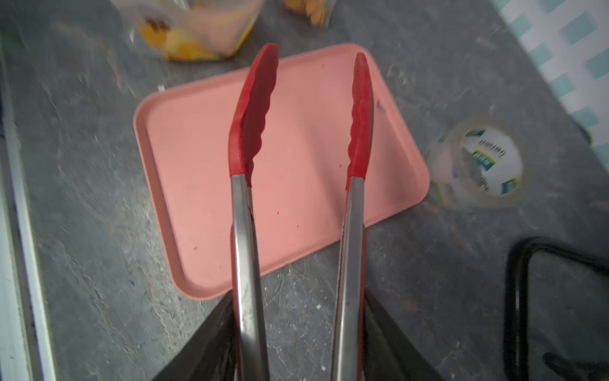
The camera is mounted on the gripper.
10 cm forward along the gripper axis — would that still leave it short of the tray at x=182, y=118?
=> yes
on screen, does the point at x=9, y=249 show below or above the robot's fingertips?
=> above
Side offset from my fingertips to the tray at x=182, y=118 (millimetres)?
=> left by 141 mm
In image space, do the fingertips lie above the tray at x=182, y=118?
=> no
